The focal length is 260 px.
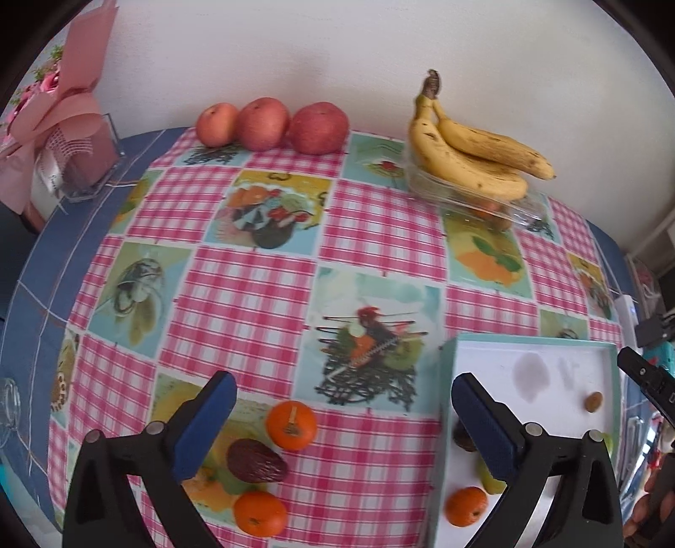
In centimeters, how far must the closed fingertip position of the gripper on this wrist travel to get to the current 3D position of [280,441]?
7.4

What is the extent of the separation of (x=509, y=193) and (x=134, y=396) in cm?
42.6

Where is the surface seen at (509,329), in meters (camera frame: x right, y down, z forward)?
(0.167, 0.033, 0.218)

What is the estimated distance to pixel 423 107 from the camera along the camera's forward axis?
0.206 meters

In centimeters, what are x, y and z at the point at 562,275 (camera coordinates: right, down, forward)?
(29.9, -2.9, 25.5)

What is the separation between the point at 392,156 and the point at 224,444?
0.380 metres

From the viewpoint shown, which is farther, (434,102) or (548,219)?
(548,219)

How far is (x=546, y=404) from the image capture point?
0.187 meters

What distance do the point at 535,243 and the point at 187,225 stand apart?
43.3 centimetres

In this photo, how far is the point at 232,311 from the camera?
204 mm

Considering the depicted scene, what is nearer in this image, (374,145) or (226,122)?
(226,122)

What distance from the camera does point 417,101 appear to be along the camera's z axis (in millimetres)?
214

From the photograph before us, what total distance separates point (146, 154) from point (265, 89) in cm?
22.6

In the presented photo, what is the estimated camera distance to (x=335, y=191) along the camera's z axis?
26.8cm

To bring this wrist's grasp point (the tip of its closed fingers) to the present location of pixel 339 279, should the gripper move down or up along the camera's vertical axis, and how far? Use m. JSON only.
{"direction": "up", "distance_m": 0.049}

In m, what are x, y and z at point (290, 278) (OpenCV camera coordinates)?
(-0.045, -0.016, 0.220)

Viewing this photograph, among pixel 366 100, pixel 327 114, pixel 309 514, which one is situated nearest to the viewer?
pixel 309 514

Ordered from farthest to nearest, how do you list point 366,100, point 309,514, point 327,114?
point 366,100, point 327,114, point 309,514

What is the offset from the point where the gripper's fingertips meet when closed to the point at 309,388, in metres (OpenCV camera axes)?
(-0.024, 0.035, 0.056)

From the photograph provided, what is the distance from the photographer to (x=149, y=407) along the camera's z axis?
0.160m

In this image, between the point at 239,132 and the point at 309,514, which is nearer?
the point at 309,514

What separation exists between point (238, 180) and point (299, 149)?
8.8 centimetres

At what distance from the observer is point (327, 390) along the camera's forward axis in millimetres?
187

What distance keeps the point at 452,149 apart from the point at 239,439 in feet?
1.097

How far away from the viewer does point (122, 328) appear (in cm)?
18.4

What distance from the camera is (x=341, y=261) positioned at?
9.01 inches

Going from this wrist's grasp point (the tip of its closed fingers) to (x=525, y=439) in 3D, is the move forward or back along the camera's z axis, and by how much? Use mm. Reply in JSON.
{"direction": "back", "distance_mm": 74}
